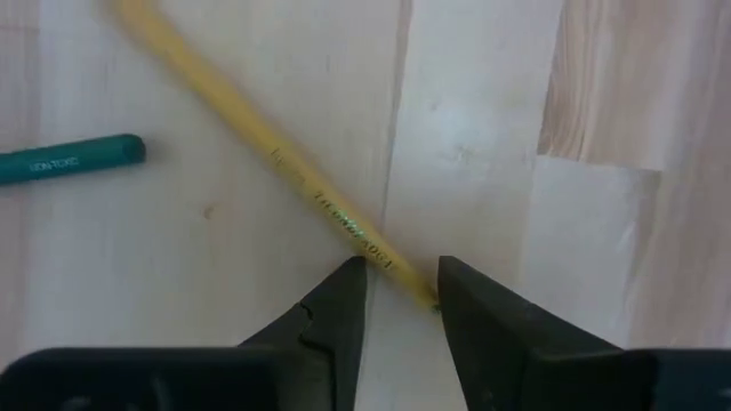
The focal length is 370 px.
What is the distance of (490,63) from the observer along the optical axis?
104 mm

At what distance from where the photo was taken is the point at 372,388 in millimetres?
114

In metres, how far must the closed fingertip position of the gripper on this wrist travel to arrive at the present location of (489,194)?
0.03

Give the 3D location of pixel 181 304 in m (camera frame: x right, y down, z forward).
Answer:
(-0.052, 0.027, 0.104)

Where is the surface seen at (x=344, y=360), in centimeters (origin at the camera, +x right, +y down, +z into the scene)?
(-0.4, 2.9, 7.1)

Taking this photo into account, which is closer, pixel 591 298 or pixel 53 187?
pixel 53 187

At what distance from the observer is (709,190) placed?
0.12m

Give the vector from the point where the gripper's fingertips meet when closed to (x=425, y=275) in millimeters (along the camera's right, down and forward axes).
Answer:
(7, 1, 1)

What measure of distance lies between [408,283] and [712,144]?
0.342 ft

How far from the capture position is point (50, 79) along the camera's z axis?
9.3 centimetres

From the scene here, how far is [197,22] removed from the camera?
0.10 metres

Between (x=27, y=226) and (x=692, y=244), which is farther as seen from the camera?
(x=692, y=244)

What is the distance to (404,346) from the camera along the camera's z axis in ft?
0.37

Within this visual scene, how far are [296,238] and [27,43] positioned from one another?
0.268ft

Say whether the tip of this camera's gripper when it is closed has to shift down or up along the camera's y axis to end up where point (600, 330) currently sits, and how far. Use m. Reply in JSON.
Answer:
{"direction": "down", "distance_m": 0.021}

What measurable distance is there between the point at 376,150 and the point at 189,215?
0.05m

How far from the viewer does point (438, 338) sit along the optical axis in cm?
11.4

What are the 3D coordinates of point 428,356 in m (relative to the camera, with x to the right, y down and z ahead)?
(0.019, 0.046, 0.114)

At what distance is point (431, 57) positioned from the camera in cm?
10.2

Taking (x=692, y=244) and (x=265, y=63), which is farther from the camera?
(x=692, y=244)

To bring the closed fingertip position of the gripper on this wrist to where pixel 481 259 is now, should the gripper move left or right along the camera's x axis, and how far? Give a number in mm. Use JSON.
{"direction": "right", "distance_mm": 24}

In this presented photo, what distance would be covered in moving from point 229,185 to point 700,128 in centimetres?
14.2

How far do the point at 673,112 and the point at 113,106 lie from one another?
6.27 inches

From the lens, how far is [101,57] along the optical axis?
93 mm
